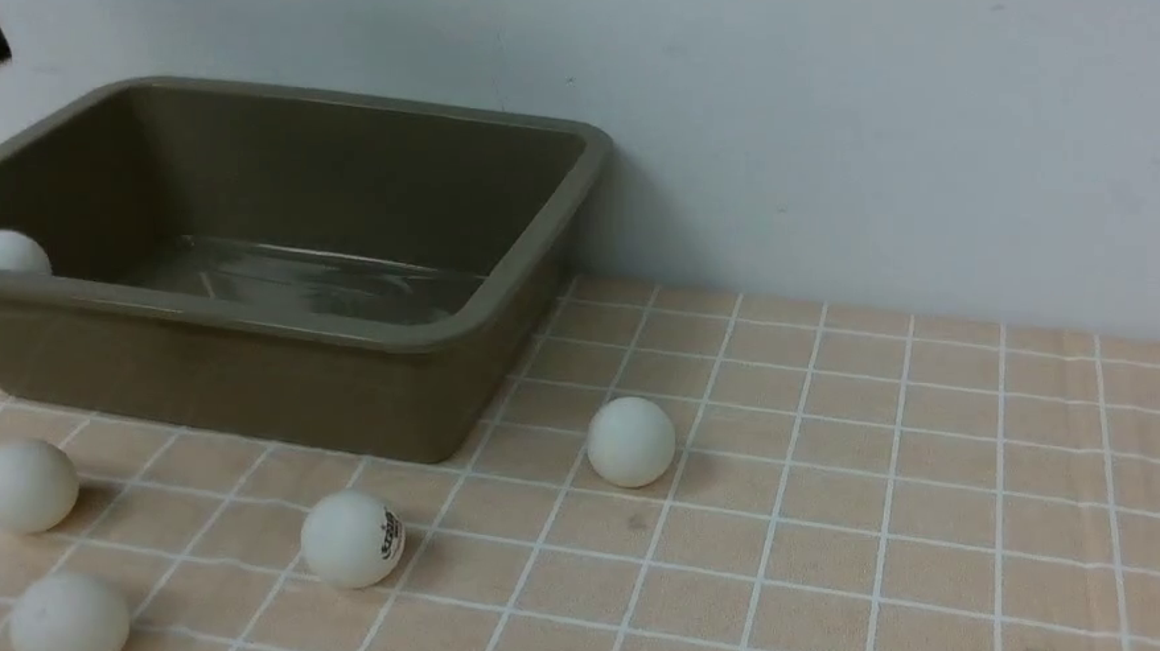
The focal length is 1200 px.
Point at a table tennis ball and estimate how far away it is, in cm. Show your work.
Pixel: (354, 531)
Opposite edges: (306, 517), (396, 562)
Apparent span = √((396 − 306)² + (562 − 517)²) = 101 px
Real span ≈ 3.9 cm
Depth = focal length × real span / apparent span = 1200 × 3.9 / 101 = 46.3 cm
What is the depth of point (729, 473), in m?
0.548
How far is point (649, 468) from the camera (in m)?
0.525
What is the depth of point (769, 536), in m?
0.514
